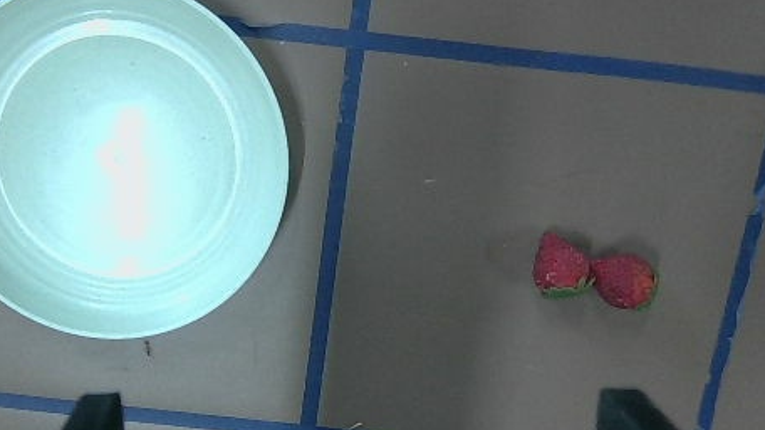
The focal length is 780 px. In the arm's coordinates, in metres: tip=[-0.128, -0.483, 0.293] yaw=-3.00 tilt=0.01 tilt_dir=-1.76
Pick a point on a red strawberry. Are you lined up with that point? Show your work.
Red strawberry: at (562, 266)
Spot straight below the gripper: (333, 183)
Offset right in the picture ≈ 0.125 m
Offset up in the picture ≈ -0.044 m
Picture right, in the arm's axes = (cos(yaw), sin(yaw)) = (cos(-3.00), sin(-3.00)) = (-0.990, -0.141)
Picture up, in the arm's axes = (-sin(yaw), cos(yaw)) = (0.141, -0.990)
Move = offset right × picture right + offset up × picture up = 0.125 × (-0.990, -0.141) + (-0.044) × (0.141, -0.990) = (-0.130, 0.026) m
Target = tip + move = (-0.128, -0.483) + (-0.130, 0.026) = (-0.258, -0.457) m
Length of the move = √((-0.130)² + 0.026²) = 0.133 m
Lined up (within 0.02 m)? 0.133 ≥ 0.02, so no
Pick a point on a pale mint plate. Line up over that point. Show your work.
Pale mint plate: at (108, 152)
Spot straight below the gripper: (333, 183)
Offset right in the picture ≈ -0.126 m
Offset up in the picture ≈ 0.021 m
Picture right, in the arm's axes = (cos(yaw), sin(yaw)) = (cos(-3.00), sin(-3.00)) = (-0.990, -0.141)
Picture up, in the arm's axes = (-sin(yaw), cos(yaw)) = (0.141, -0.990)
Move = offset right × picture right + offset up × picture up = -0.126 × (-0.990, -0.141) + 0.021 × (0.141, -0.990) = (0.128, -0.003) m
Target = tip + move = (-0.128, -0.483) + (0.128, -0.003) = (0.000, -0.486) m
Length of the move = √(0.128² + (-0.003)²) = 0.128 m
Lined up to begin with (within 0.02 m)? 0.128 ≥ 0.02, so no
